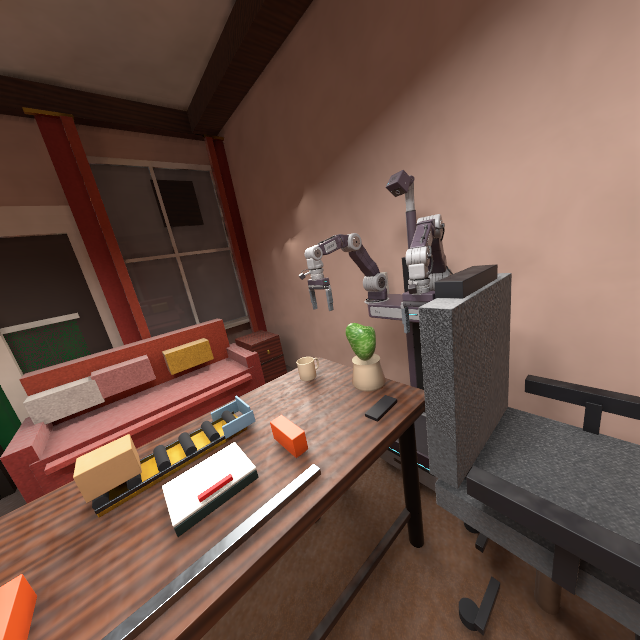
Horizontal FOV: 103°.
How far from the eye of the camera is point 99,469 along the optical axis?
2.287ft

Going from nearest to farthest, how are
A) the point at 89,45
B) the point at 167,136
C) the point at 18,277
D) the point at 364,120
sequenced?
the point at 364,120 < the point at 89,45 < the point at 18,277 < the point at 167,136

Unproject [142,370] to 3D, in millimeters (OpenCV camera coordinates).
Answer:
(-1649, 469, 2337)

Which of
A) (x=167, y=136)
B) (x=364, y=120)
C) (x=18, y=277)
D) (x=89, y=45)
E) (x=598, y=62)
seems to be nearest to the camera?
(x=598, y=62)

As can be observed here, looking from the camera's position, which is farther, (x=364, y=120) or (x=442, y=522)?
(x=364, y=120)

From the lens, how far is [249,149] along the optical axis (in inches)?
104.02

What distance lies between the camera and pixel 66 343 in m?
2.397

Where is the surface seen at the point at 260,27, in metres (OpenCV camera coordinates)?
(-0.415, -2.043, 1.756)

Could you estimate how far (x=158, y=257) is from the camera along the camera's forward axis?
2875 mm

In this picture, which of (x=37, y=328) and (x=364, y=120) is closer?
(x=364, y=120)

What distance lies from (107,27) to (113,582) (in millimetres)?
3164

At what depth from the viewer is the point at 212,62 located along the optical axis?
2.200m

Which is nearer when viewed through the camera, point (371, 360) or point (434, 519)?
point (371, 360)

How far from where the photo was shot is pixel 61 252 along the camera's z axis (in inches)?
91.38

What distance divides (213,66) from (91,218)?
174.9cm

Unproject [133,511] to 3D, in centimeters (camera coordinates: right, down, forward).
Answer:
(-52.0, 53.3, 70.1)

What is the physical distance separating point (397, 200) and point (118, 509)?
189.8 cm

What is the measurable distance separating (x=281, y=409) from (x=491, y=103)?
1651 mm

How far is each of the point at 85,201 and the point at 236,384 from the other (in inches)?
85.26

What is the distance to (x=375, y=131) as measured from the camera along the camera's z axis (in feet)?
5.171

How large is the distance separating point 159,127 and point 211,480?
352.9cm

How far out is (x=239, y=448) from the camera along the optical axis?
814 millimetres

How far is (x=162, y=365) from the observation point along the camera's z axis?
2.577 meters
